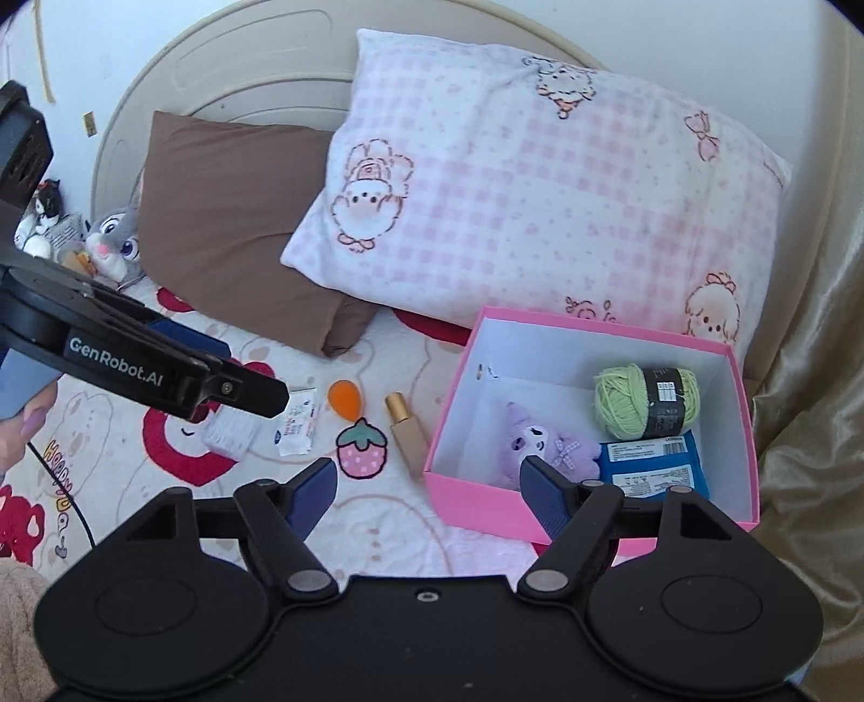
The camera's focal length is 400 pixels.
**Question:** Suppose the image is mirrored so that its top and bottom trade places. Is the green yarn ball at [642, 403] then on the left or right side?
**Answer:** Right

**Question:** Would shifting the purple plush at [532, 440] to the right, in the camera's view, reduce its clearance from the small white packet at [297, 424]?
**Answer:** No

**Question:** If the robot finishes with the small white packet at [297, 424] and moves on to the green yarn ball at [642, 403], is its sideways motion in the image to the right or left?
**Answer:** Right

